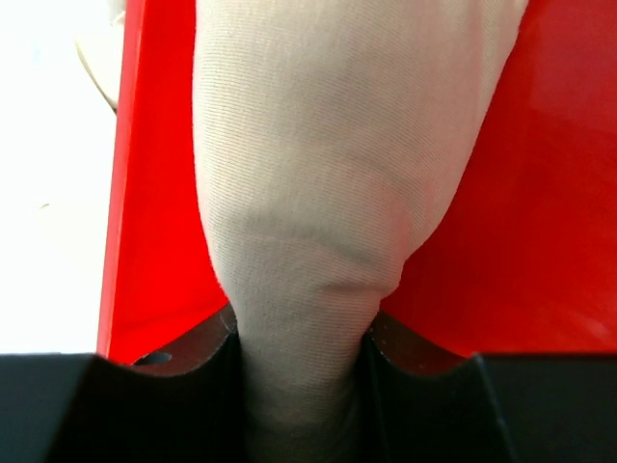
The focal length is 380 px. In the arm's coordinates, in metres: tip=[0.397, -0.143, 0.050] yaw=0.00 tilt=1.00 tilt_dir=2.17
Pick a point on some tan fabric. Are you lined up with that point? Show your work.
Tan fabric: pixel (339, 110)
Spot straight below the gripper: (350, 271)
Offset right in the image ≈ 0.047 m (measured in the arm's xy plane; from this camera angle, the point appears left of the landing spot)
Offset up in the image ≈ 0.054 m
Image right, in the arm's axes = (cos(yaw), sin(yaw)) = (cos(0.00), sin(0.00)) = (1.000, 0.000)
Image up, in the arm's axes = (-sin(yaw), cos(yaw)) = (0.000, 1.000)
Move = offset right * image right + offset up * image up = 0.047 * (1.000, 0.000) + 0.054 * (0.000, 1.000) = (0.047, 0.054) m
Goal = tip + move = (0.397, -0.143) + (0.047, 0.054) = (0.444, -0.089) m
Distance to move = sqrt(0.047^2 + 0.054^2) = 0.072 m
Lined up (within 0.02 m)? 0.072 >= 0.02, so no
